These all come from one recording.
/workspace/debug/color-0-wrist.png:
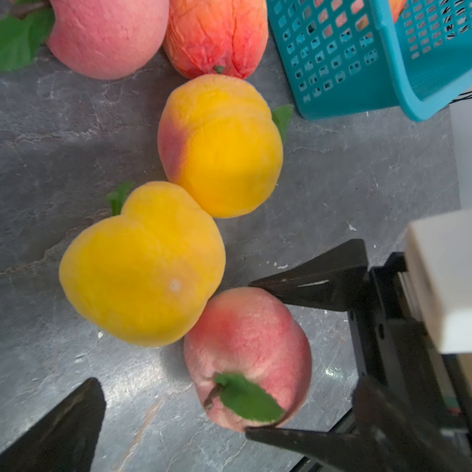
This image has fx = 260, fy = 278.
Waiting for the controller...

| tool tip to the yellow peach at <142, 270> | 0.05 m |
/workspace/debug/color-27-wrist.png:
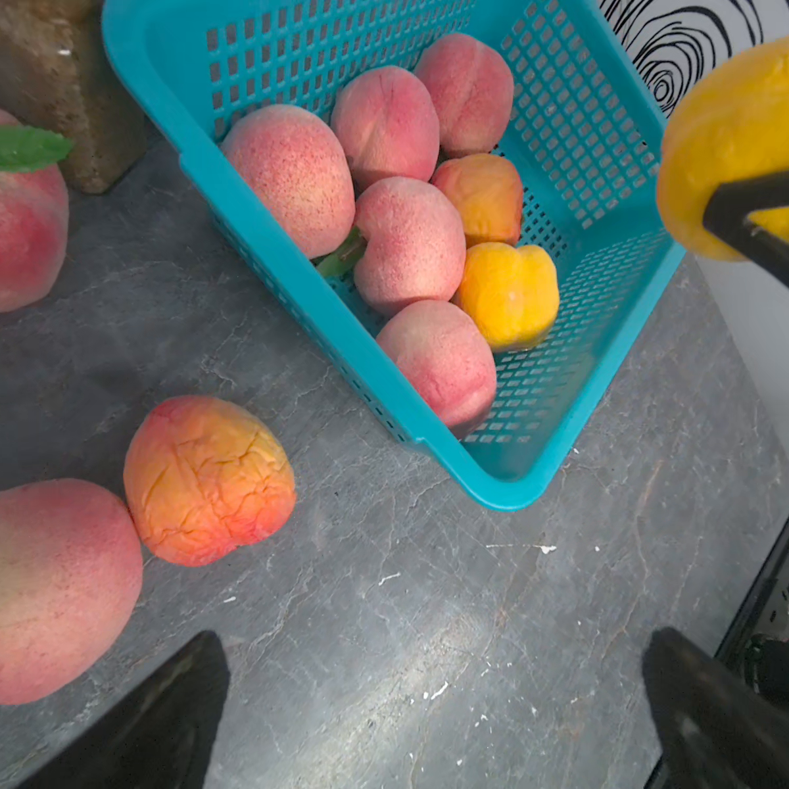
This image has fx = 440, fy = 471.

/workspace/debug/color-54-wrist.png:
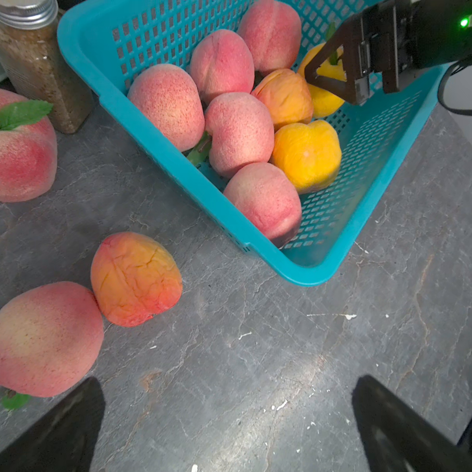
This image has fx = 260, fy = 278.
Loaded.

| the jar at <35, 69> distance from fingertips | 0.25 m |
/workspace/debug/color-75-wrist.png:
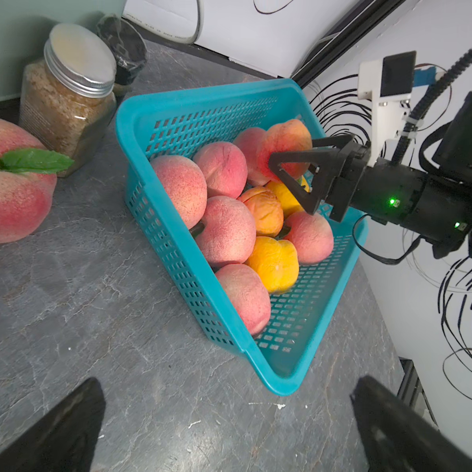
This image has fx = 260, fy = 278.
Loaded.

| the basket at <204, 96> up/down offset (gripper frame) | 0.09 m up |
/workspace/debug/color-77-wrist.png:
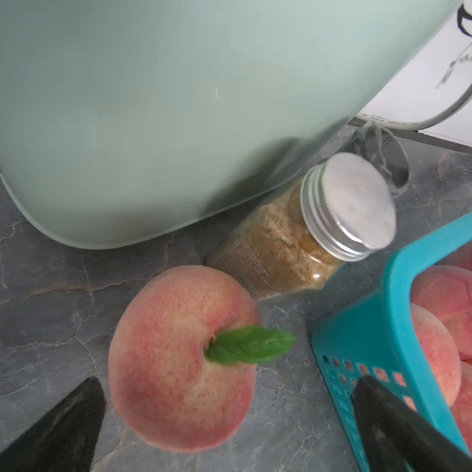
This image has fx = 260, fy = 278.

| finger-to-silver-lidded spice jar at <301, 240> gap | 0.06 m |
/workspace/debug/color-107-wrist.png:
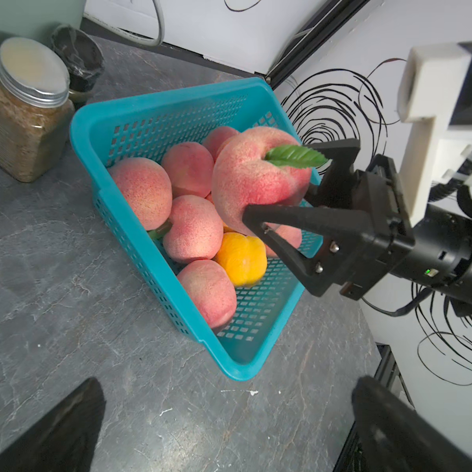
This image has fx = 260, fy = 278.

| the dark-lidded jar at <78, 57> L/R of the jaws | Left |
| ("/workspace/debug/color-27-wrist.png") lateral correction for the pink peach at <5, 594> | Left |
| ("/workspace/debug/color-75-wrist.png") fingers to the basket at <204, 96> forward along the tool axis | 0.23 m |
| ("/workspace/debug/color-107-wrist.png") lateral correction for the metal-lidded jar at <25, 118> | 0.15 m left |
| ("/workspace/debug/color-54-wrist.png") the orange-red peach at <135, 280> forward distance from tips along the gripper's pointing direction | 0.10 m |
